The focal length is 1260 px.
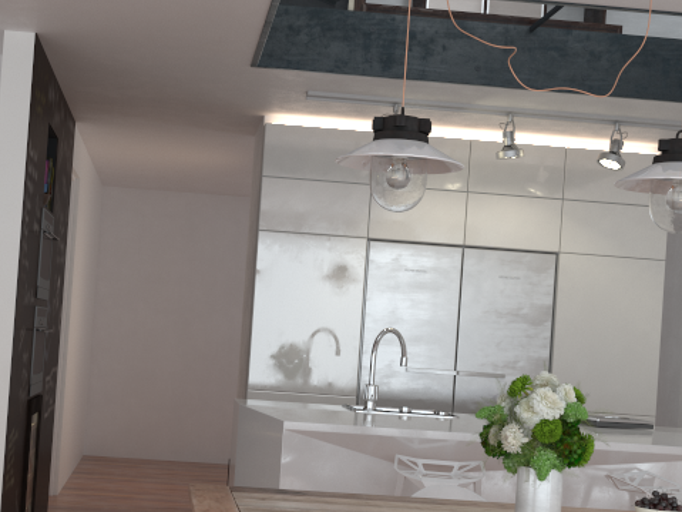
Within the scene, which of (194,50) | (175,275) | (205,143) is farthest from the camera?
(175,275)

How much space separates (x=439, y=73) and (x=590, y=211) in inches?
69.7

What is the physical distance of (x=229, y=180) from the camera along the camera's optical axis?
10.7 m

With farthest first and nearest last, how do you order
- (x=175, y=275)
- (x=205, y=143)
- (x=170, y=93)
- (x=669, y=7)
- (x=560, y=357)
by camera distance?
1. (x=175, y=275)
2. (x=205, y=143)
3. (x=560, y=357)
4. (x=170, y=93)
5. (x=669, y=7)

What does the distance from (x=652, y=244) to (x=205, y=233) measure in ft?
17.2

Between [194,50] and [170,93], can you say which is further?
[170,93]

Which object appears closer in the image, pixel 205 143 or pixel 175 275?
pixel 205 143

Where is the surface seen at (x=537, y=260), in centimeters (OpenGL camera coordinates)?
(114, -3, -746)

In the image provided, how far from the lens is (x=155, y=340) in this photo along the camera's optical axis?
11667mm

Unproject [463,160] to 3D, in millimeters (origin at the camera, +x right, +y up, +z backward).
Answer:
(705, 550, -7426)

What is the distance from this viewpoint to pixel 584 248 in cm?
750

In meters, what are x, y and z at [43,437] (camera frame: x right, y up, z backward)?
(-1.74, -1.06, -7.26)

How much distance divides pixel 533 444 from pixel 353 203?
381cm

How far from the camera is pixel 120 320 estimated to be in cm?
1163

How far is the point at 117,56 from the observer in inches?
237

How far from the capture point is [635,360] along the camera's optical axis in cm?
750

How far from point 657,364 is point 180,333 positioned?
17.6 feet

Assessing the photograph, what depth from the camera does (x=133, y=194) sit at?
11710mm

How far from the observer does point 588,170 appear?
7528 millimetres

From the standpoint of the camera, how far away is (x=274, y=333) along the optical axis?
23.7ft

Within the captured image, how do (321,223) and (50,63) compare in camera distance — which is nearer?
(50,63)

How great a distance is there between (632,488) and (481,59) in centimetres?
217

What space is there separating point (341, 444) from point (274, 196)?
7.42 ft
